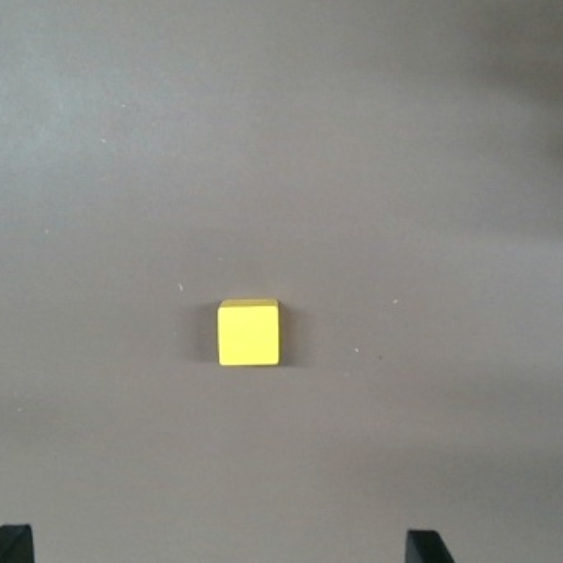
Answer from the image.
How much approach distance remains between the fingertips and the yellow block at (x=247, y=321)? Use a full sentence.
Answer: Ignoring sideways offset, the yellow block at (x=247, y=321) is ahead of the fingertips along the gripper's pointing direction by 0.36 m.
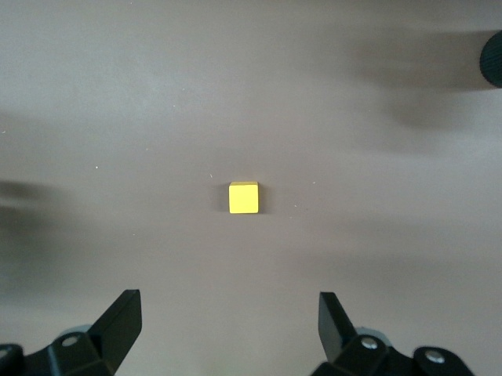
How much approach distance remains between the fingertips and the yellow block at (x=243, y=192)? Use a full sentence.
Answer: Ignoring sideways offset, the yellow block at (x=243, y=192) is ahead of the fingertips along the gripper's pointing direction by 0.36 m.
